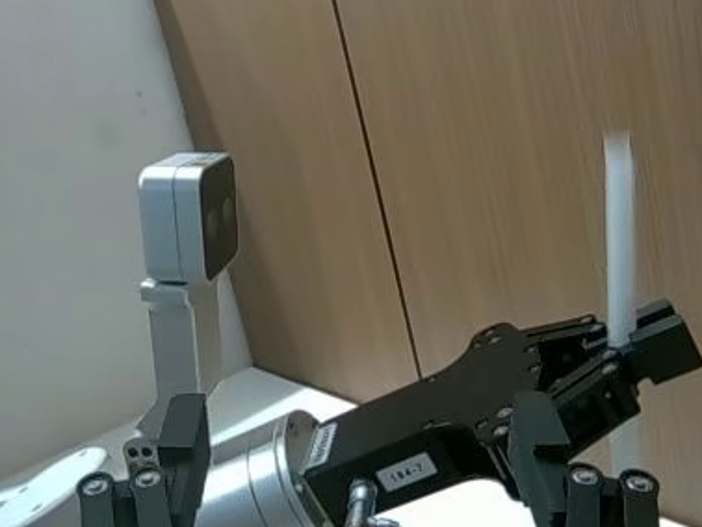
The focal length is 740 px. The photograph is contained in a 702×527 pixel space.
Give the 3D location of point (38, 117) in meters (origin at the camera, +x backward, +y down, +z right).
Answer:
(-0.823, -0.168, -0.360)

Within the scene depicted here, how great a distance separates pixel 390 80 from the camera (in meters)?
0.59

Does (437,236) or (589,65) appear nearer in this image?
(589,65)

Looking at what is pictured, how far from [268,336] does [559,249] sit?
50.6 cm

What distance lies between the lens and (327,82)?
662mm

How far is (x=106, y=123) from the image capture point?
871 mm

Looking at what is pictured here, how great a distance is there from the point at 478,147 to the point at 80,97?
529 millimetres

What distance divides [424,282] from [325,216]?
144mm

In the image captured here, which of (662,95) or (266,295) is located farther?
(266,295)

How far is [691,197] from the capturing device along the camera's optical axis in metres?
0.42

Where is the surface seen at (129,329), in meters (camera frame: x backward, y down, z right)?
(-0.904, 0.082, -0.278)

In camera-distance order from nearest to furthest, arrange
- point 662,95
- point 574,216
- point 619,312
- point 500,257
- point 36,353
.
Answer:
point 619,312
point 662,95
point 574,216
point 500,257
point 36,353

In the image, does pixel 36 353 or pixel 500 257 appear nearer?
pixel 500 257

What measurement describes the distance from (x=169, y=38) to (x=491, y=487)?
642 mm

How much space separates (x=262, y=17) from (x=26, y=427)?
0.54 meters

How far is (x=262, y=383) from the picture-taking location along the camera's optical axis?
933 mm

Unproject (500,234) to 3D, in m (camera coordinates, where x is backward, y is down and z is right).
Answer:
(-0.548, -0.021, 0.110)

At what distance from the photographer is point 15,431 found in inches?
32.78

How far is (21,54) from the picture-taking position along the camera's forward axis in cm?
80.8

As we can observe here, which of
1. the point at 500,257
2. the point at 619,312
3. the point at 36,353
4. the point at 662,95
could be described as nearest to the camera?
the point at 619,312

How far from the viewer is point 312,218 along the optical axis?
2.483 ft

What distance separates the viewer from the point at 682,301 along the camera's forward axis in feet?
1.46

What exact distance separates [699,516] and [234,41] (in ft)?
1.98
